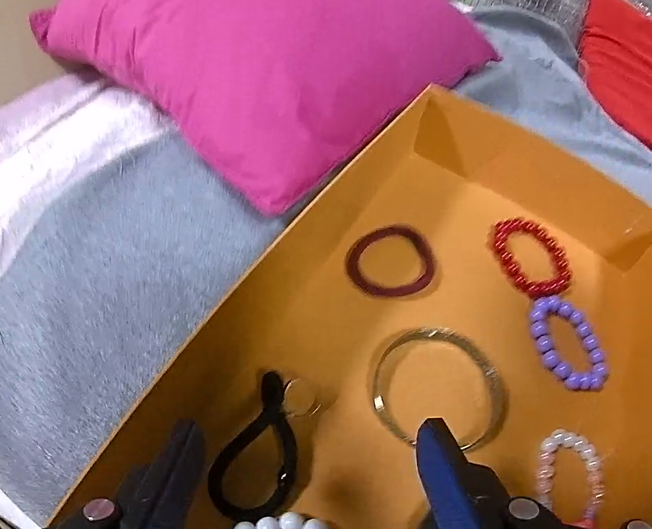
Input: What is the depth value of the orange tray @ x=648, y=466? Round it.
Output: 14 centimetres.
Input: Compute the depth of pixel x=319, y=406 in camera coordinates. Round it.
Output: It's about 18 centimetres away.
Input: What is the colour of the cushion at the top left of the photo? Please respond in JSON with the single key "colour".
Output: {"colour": "pink"}
Input: From the camera, how far is pixel x=74, y=421? Round it.
Output: Approximately 16 centimetres.
Input: the depth at pixel x=621, y=449? Round it.
Output: 17 centimetres from the camera.
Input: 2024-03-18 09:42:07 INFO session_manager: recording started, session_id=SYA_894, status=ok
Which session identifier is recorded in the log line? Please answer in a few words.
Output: SYA_894
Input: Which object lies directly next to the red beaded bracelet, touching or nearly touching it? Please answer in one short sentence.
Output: A purple beaded bracelet lies next to the red one.
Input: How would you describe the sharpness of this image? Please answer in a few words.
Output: Slightly soft and grainy.
